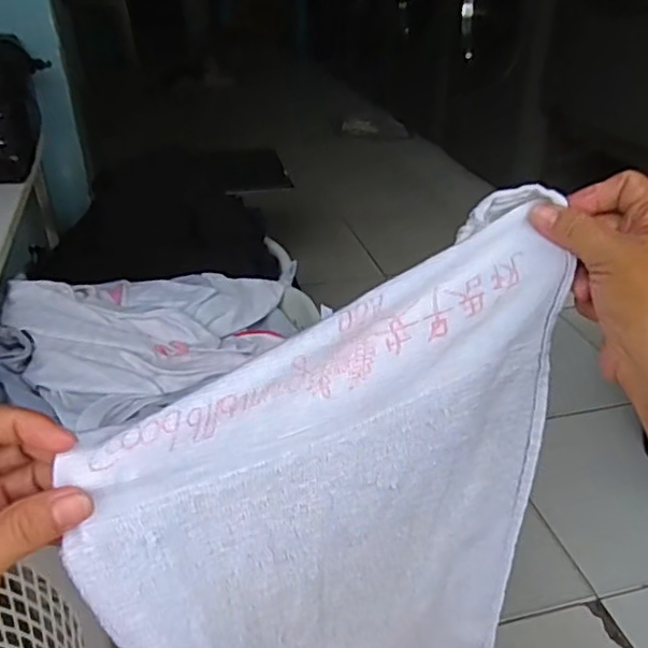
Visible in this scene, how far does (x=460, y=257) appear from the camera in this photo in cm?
34.2

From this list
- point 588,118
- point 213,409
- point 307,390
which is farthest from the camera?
point 588,118

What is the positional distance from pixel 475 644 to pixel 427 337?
10.87 inches

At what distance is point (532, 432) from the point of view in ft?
1.251

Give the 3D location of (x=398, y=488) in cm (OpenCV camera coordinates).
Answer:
(4.3, 9.7, 36.4)

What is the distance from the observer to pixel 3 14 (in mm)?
1084

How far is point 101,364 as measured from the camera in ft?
2.182

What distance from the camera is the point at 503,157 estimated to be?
218.8 centimetres

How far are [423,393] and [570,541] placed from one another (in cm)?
79.4

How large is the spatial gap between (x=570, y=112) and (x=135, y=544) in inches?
72.83

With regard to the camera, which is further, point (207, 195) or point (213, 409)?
point (207, 195)

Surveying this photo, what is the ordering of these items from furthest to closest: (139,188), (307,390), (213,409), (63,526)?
(139,188), (307,390), (213,409), (63,526)

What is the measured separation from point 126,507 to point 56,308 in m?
0.484

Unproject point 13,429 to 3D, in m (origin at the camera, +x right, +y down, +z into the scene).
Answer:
(-0.120, 0.042, 0.248)

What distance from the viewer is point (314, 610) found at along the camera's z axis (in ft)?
1.327

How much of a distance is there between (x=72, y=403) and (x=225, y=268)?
0.396 m

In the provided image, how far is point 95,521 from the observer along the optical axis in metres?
0.260

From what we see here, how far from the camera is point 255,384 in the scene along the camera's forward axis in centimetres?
28.4

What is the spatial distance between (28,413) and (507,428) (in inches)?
10.49

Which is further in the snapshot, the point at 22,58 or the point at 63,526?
the point at 22,58

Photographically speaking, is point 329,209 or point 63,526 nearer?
point 63,526

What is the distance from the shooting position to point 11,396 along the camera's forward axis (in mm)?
630

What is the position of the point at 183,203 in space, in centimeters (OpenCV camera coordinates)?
(-20.5, -17.1, 95.5)
